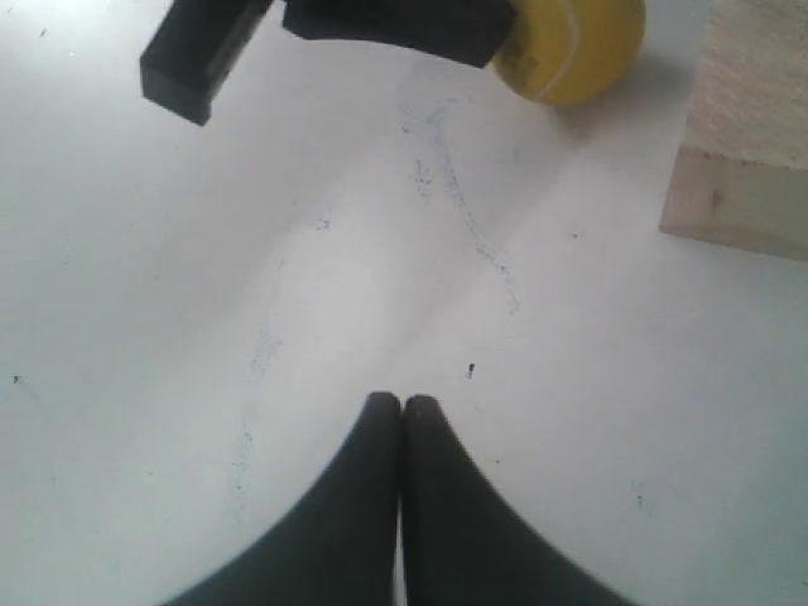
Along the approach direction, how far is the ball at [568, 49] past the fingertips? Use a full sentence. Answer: In the pointing direction, the distance still to close between the jaws and the ball at [568, 49] is 5.3 in.
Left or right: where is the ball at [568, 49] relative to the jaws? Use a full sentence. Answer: In the photo, the ball at [568, 49] is found to the right of the gripper.
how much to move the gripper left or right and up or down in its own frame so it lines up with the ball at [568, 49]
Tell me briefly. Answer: Shift 2.4 in right and 2.7 in up.
